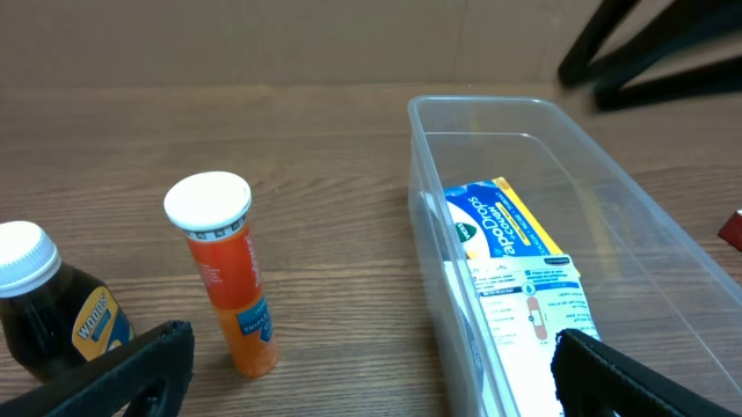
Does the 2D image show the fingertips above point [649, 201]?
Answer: No.
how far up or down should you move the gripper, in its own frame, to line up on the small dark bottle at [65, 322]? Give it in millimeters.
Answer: Shift 55 mm down.
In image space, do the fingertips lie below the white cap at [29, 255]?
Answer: Yes.
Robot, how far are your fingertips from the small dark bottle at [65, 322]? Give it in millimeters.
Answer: About 169 mm.
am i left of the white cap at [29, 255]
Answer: No
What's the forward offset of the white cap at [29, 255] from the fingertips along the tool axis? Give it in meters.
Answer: 0.064 m in the pointing direction.
